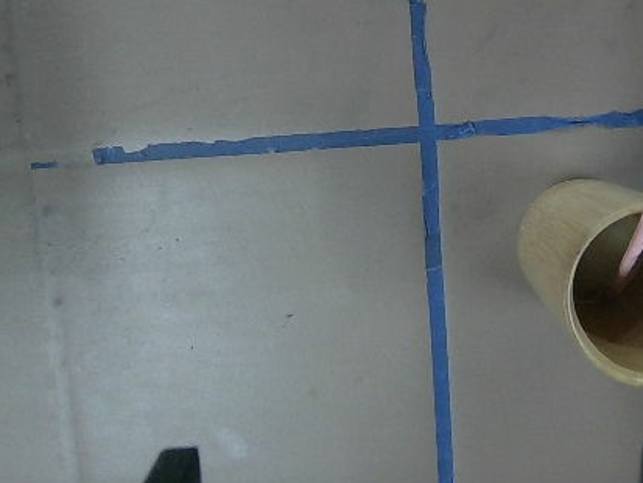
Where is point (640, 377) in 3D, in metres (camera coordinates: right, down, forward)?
(0.143, 0.061, 0.319)

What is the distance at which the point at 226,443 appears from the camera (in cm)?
48.6

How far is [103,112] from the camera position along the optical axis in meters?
0.455

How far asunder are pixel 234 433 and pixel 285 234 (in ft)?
0.450

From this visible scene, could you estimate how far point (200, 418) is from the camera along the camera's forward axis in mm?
485

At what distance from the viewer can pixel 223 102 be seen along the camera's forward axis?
1.460 ft

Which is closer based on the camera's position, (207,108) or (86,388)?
(207,108)

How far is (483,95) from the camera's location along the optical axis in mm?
426

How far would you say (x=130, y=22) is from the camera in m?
0.443

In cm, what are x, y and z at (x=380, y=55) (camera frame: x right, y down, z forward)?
(3.6, -11.3, 42.9)

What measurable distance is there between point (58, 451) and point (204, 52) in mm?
282

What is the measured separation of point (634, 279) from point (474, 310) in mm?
98

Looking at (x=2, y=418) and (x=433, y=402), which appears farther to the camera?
(x=2, y=418)

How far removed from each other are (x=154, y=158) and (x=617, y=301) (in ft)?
0.968

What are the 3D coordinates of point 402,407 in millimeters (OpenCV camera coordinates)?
(52, 106, 468)

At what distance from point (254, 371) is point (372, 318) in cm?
8.5

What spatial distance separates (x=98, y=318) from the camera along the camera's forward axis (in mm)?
480

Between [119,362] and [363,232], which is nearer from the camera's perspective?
[363,232]

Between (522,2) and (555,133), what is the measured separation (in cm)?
8.1

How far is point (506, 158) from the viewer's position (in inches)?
16.98

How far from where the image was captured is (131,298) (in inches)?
18.71
